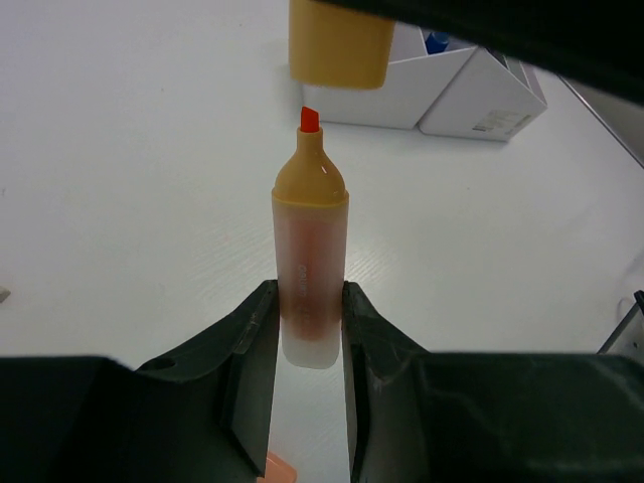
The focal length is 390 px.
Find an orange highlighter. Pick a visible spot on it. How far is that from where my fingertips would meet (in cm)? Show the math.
Where the fingertips would meet: at (309, 290), depth ≈ 14.9 cm
Orange highlighter: at (309, 191), depth ≈ 11.0 cm
Forward = object depth − fingertip depth = 11.0 − 14.9 = -3.9 cm
Right of the fingertips ≈ 0.2 cm
Down from the fingertips ≈ -3.2 cm
Distance = √(forward² + right² + down²) = √((-3.9)² + 0.2² + (-3.2)²) = 5.0 cm
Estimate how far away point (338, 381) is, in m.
0.350
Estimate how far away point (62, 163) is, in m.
0.357
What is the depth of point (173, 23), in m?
0.454
